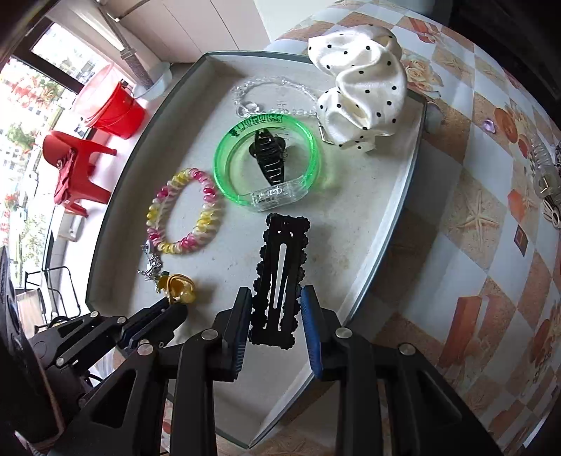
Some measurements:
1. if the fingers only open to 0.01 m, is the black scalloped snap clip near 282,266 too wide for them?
yes
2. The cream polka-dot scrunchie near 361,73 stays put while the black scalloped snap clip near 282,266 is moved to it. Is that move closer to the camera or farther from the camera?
closer
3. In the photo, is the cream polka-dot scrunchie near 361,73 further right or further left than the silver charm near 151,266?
right
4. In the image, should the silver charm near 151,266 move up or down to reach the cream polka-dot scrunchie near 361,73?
up
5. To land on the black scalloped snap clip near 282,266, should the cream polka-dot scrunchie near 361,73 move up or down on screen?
down
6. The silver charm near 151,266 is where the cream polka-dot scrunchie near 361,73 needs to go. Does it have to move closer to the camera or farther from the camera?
farther
